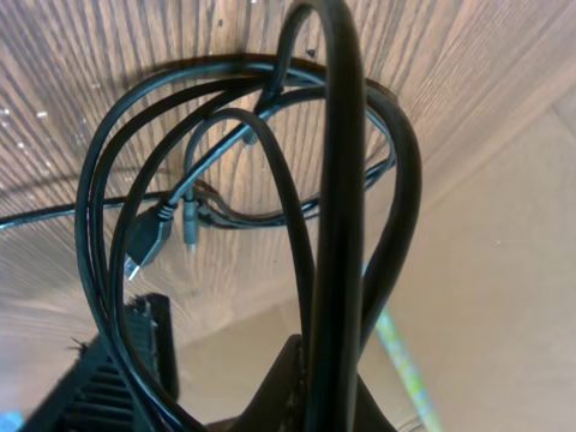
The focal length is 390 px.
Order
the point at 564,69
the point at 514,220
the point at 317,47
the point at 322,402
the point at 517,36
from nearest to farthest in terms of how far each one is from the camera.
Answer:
the point at 322,402, the point at 317,47, the point at 517,36, the point at 564,69, the point at 514,220

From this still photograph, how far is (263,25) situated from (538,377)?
682 millimetres

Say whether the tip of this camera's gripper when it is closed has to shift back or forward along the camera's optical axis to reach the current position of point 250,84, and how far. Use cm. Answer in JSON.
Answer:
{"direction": "forward", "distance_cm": 7.8}

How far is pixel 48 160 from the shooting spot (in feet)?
0.57

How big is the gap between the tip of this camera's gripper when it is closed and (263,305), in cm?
81.3

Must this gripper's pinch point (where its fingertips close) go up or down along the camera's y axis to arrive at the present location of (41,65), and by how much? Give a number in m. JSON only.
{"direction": "up", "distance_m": 0.082}

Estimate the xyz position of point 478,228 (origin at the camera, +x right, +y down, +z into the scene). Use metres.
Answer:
(0.303, 0.020, 0.598)

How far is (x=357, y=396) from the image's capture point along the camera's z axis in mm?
62

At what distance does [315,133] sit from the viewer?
9.80 inches

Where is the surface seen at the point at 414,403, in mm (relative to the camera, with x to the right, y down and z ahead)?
(332, 492, 993)

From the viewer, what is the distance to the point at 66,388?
0.620 ft

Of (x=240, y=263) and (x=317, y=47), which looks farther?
(x=240, y=263)

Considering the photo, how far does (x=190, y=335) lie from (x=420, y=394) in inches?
24.42

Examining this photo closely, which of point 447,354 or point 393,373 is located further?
point 393,373

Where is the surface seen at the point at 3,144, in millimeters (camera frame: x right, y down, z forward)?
(-107, -27, 155)

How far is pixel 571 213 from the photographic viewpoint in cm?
44.3

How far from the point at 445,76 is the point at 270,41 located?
0.14 m

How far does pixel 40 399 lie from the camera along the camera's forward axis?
73.1cm

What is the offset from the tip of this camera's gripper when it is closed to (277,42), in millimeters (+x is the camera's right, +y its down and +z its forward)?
(-11, -102, 60)

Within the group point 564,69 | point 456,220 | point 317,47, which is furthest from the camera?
point 456,220

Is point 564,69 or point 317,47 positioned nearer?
point 317,47

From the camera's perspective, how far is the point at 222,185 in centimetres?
26.2

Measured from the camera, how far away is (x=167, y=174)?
0.22 meters

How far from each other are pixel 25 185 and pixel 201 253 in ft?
0.66

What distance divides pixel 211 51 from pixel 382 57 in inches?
3.75

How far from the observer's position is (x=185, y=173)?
0.721 ft

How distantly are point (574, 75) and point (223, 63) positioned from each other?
365mm
